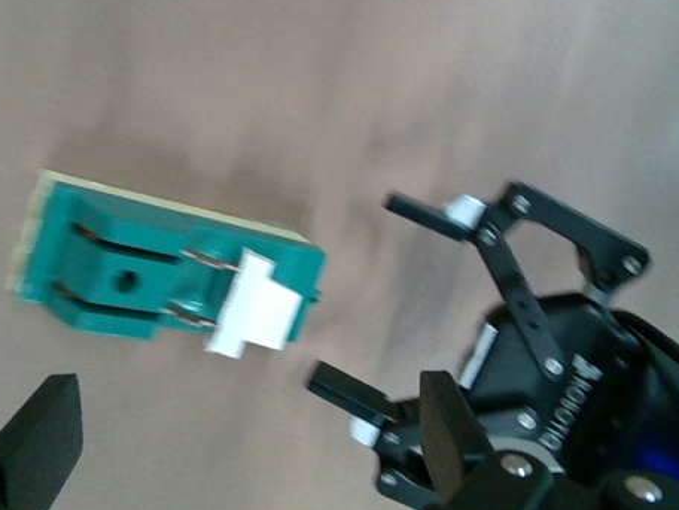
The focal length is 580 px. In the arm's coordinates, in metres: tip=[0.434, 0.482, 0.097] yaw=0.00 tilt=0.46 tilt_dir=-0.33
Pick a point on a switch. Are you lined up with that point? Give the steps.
Switch: at (151, 269)
Spot straight below the gripper: (187, 289)
Offset right in the picture ≈ -0.016 m
Offset up in the picture ≈ 0.016 m
Picture right, in the arm's axes = (cos(yaw), sin(yaw)) = (cos(0.00), sin(0.00)) = (1.000, 0.000)
Picture up, in the arm's axes = (-sin(yaw), cos(yaw)) = (0.000, 1.000)
Move = offset right × picture right + offset up × picture up = -0.016 × (1.000, 0.000) + 0.016 × (0.000, 1.000) = (-0.016, 0.016) m
Goal = tip + move = (0.434, 0.482) + (-0.016, 0.016) = (0.418, 0.498) m
Distance to move = √((-0.016)² + 0.016²) = 0.023 m
Lined up (within 0.02 m)? 0.023 ≥ 0.02, so no
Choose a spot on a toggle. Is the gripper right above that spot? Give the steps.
Toggle: at (252, 313)
Spot straight below the gripper: (187, 289)
Offset right in the picture ≈ 0.027 m
Offset up in the picture ≈ -0.019 m
Picture right, in the arm's axes = (cos(yaw), sin(yaw)) = (cos(0.00), sin(0.00)) = (1.000, 0.000)
Picture up, in the arm's axes = (-sin(yaw), cos(yaw)) = (0.000, 1.000)
Move = offset right × picture right + offset up × picture up = 0.027 × (1.000, 0.000) + (-0.019) × (0.000, 1.000) = (0.027, -0.019) m
Goal = tip + move = (0.434, 0.482) + (0.027, -0.019) = (0.461, 0.463) m
Distance to move = √(0.027² + (-0.019)²) = 0.033 m
Lined up (within 0.02 m)? 0.033 ≥ 0.02, so no
